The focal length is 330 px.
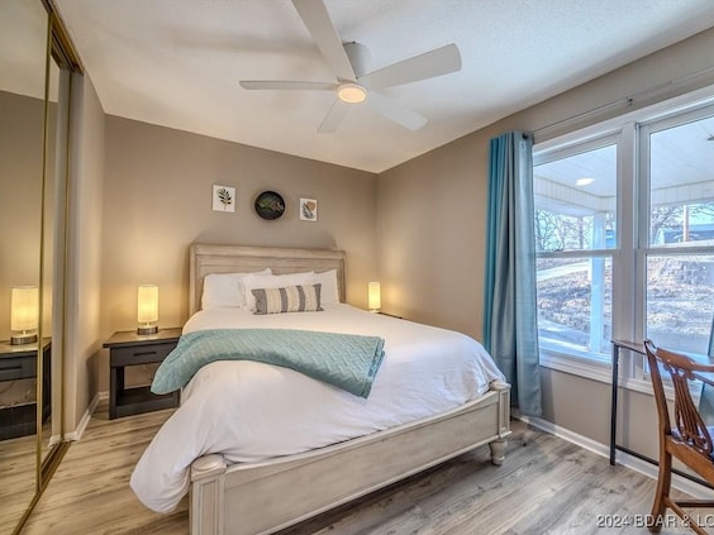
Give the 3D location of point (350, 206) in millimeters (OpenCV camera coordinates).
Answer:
(-77, -816, 4387)

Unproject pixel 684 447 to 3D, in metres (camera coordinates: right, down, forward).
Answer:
(1.45, 0.79, 1.37)

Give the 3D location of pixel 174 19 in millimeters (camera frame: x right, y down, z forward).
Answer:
(-1016, -1389, 1876)

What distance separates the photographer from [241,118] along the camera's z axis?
3.04 metres

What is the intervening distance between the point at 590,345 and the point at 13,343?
3392 millimetres

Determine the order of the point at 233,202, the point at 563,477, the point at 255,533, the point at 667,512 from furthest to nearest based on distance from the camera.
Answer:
the point at 233,202 > the point at 563,477 > the point at 667,512 > the point at 255,533

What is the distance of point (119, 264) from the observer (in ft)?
10.3

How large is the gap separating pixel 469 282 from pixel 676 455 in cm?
194

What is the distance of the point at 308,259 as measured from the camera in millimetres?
3944

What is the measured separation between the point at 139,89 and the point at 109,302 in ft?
6.09

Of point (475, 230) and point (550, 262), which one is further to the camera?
point (475, 230)

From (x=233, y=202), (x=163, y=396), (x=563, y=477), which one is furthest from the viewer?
(x=233, y=202)

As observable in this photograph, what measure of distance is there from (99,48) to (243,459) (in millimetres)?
2598

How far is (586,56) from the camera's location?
2004 mm

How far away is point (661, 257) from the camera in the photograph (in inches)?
77.3

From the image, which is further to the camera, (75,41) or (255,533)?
(75,41)

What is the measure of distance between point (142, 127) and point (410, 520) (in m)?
3.84

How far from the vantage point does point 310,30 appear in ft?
5.24

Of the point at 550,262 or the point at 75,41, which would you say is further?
the point at 550,262

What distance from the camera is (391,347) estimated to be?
1845 mm

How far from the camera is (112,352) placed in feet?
8.78

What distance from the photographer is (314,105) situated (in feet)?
8.99

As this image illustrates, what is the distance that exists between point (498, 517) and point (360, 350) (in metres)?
1.08
